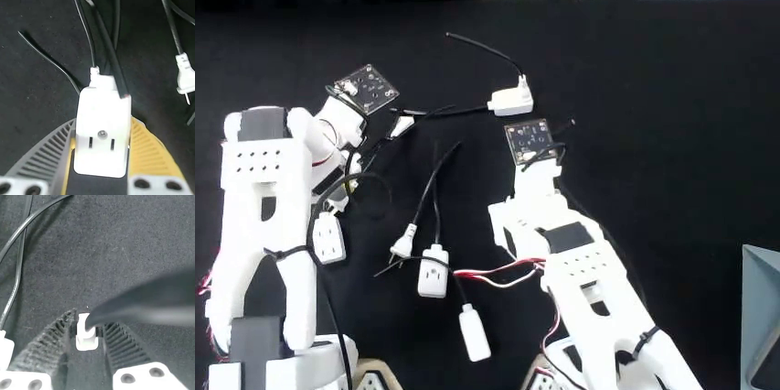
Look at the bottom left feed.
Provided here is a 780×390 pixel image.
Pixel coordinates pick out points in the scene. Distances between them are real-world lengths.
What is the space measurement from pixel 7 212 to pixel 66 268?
80 millimetres

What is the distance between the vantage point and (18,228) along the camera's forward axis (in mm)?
174

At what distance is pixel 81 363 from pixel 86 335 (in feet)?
0.178

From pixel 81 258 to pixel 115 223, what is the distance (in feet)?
0.149

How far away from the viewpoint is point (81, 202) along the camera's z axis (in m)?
0.173

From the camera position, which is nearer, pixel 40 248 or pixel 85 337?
pixel 85 337

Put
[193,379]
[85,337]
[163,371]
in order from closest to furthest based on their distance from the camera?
[163,371], [85,337], [193,379]

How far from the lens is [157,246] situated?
0.543ft

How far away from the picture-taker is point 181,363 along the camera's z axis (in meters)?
0.157

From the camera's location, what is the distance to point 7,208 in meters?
0.178

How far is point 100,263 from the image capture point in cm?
16.8

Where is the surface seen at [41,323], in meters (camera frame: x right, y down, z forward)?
(-0.050, 0.028, 0.168)

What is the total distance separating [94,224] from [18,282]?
0.089 meters

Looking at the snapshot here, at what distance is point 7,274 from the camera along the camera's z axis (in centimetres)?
17.3

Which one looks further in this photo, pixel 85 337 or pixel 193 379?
pixel 193 379

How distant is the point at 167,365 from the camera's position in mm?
158

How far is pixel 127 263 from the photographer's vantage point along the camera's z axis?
0.166 meters

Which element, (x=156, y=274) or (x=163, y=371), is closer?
(x=163, y=371)

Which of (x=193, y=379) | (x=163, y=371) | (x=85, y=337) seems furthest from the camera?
(x=193, y=379)

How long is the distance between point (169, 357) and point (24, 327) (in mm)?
130

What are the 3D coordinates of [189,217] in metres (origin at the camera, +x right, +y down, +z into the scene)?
(0.083, -0.068, 0.165)

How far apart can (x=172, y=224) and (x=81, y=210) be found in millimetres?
84

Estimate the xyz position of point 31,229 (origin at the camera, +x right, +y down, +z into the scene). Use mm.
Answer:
(-63, -59, 175)
